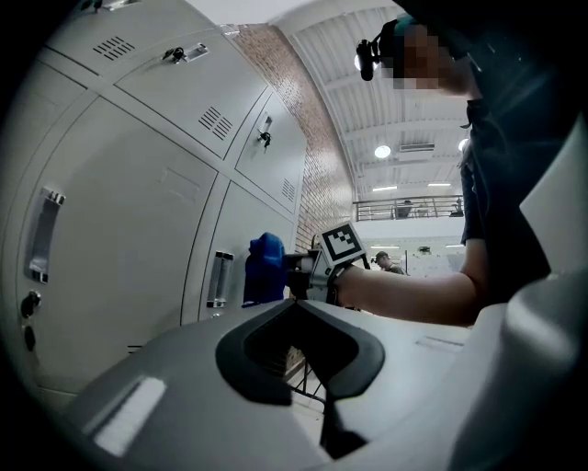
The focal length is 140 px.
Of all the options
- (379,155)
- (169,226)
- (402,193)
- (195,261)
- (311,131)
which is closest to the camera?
(169,226)

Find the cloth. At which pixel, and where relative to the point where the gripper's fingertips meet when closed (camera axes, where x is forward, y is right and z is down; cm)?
(266,269), offset (12.6, -5.7, 0.8)

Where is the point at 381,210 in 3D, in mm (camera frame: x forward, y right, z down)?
(4967, 3472, -951)

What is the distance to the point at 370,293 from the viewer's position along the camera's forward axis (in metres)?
0.20

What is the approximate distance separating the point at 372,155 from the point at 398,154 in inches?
37.16

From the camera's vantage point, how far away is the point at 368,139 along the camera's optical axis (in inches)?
147.98

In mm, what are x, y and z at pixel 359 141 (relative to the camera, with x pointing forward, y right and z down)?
(3891, 2177, -3114)

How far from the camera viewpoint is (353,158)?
4456mm

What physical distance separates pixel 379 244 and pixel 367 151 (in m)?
3.41

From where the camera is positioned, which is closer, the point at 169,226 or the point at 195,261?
the point at 169,226

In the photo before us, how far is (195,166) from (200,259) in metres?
0.16

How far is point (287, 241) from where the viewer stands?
1.438 feet

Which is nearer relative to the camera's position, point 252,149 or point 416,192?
point 252,149

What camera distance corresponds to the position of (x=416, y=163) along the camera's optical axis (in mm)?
3700

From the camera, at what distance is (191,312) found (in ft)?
0.59

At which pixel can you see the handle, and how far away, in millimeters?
(220, 279), 234 millimeters

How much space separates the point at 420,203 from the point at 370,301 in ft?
21.06

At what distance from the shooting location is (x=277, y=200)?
40.5cm

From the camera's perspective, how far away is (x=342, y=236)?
225 mm
